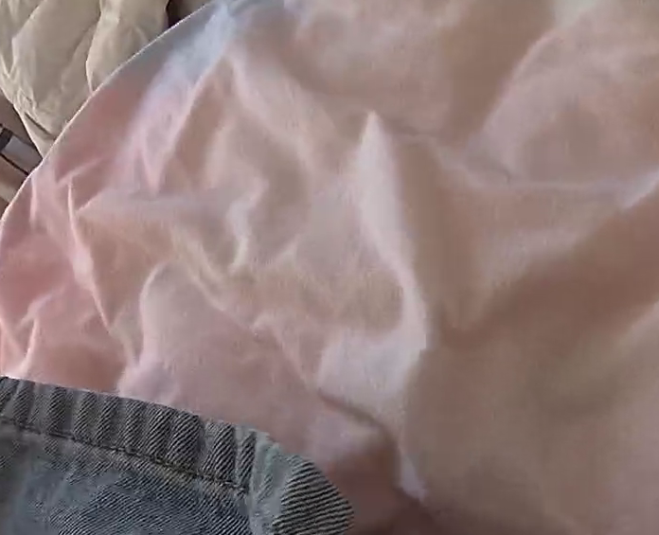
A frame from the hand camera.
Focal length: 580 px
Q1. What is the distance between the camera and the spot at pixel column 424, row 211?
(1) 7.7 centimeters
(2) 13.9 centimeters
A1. 2

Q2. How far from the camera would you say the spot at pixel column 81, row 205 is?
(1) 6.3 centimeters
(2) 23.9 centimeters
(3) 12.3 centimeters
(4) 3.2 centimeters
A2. 2

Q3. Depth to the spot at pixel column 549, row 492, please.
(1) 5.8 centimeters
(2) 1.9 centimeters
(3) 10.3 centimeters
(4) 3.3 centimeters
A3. 3

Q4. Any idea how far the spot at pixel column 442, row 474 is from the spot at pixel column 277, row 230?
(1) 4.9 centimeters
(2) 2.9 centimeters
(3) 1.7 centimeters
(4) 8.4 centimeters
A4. 4

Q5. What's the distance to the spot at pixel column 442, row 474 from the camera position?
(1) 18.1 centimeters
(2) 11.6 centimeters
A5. 2

